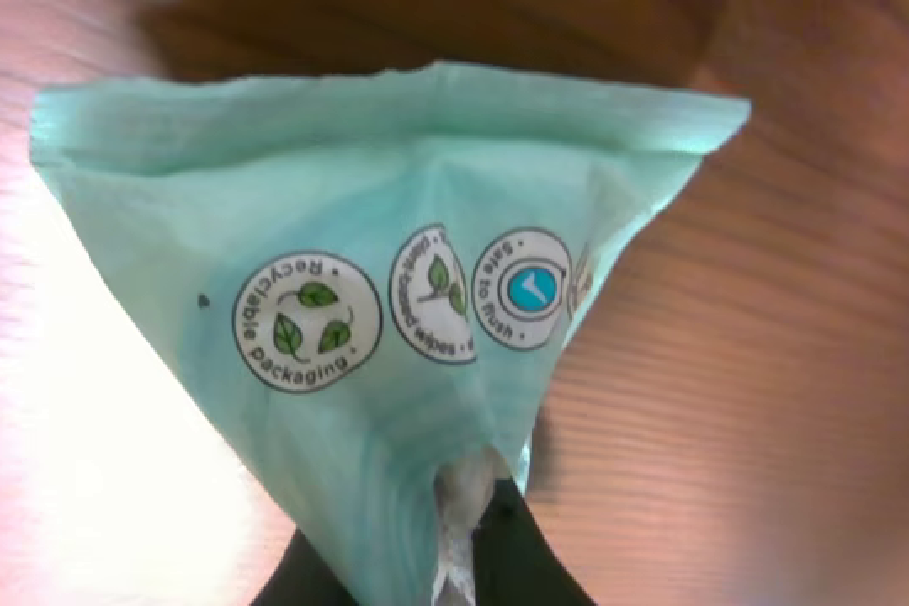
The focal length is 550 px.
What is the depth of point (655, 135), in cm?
7.8
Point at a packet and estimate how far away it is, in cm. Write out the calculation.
Position in the image: (356, 234)
Edges: (134, 80), (557, 355)
Size in the image = √((557 - 134)² + (355 - 80)²) = 505 px
Physical size ≈ 6.5 cm
Depth = focal length · physical size / size in the image = 550 · 6.5 / 505 = 7.1 cm
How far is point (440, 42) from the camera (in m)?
0.076
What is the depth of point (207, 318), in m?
0.067
